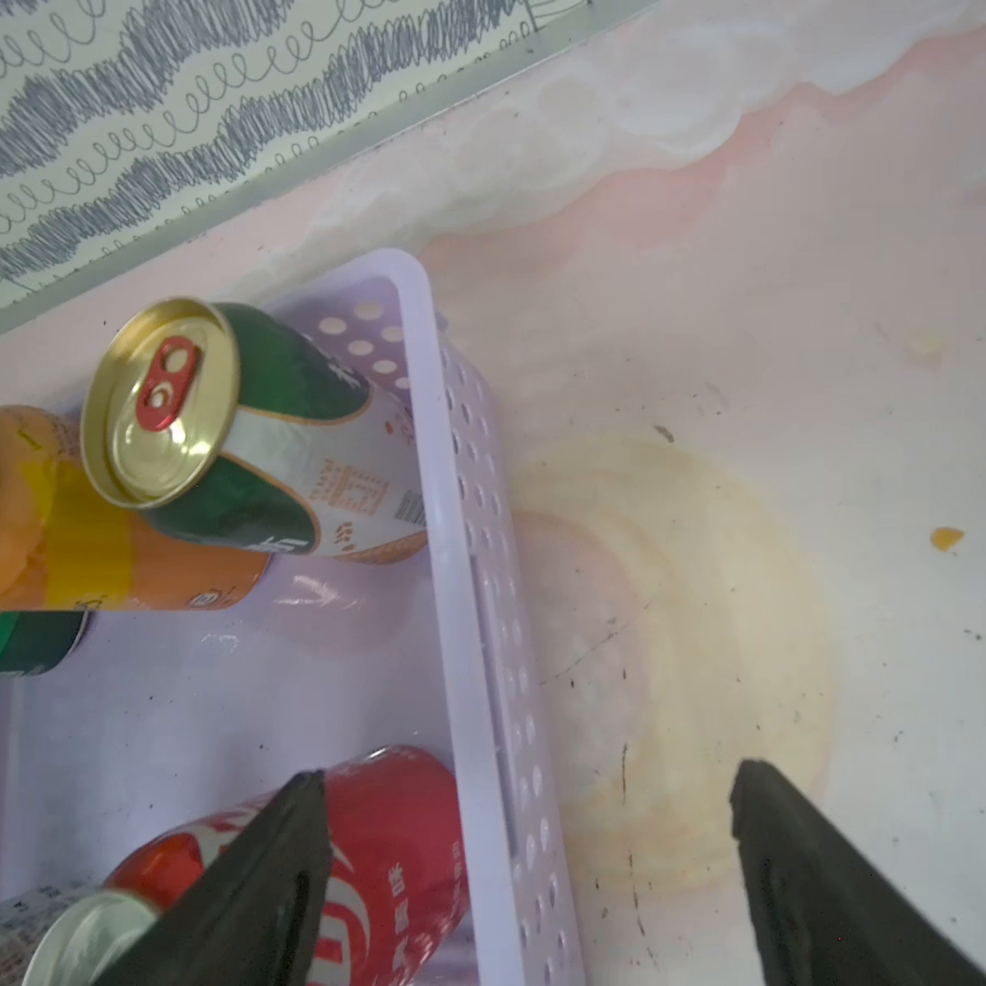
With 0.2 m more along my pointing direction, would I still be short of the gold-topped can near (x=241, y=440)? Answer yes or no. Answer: no
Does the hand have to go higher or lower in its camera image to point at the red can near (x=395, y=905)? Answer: down
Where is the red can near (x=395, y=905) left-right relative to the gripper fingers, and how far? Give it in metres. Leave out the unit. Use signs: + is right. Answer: -0.038
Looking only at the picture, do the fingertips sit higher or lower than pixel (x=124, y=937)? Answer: higher
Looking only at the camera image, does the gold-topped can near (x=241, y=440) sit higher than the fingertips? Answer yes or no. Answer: yes
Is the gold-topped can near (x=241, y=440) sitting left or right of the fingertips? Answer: left
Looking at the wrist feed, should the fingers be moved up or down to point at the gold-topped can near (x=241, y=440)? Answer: up
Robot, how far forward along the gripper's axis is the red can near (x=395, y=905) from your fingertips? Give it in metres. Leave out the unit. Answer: 0.026
